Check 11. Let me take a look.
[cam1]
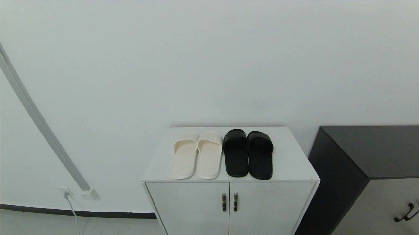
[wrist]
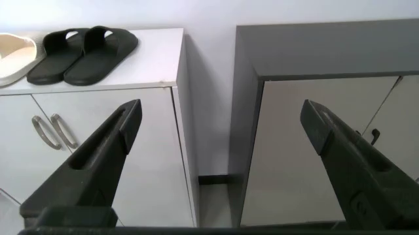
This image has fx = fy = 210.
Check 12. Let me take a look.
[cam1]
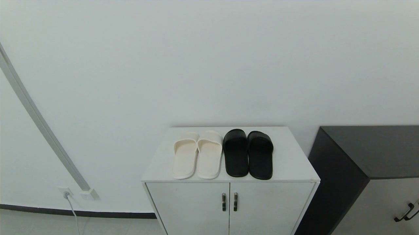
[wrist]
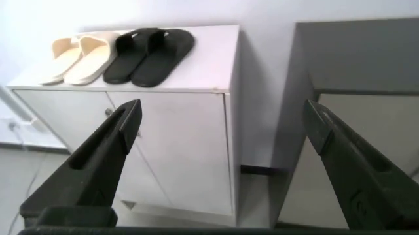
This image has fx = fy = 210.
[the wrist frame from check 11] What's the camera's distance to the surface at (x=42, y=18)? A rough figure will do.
Around 51 cm.
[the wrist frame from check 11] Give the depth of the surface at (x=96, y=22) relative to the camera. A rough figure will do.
The camera is 53 cm from the surface at (x=96, y=22).
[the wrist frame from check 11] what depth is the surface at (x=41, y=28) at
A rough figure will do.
Approximately 53 cm.
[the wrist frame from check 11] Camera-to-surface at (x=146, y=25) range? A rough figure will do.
About 55 cm from the camera.
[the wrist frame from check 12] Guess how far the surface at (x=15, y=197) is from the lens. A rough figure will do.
That's 100 cm.
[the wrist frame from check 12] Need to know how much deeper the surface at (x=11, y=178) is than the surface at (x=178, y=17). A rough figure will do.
It's 51 cm farther away.
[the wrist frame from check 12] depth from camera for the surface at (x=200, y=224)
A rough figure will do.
It's 88 cm away.
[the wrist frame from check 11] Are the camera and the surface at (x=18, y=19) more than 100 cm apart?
No
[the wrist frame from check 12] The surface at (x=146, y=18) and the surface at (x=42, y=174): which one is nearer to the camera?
The surface at (x=146, y=18) is the nearer one.
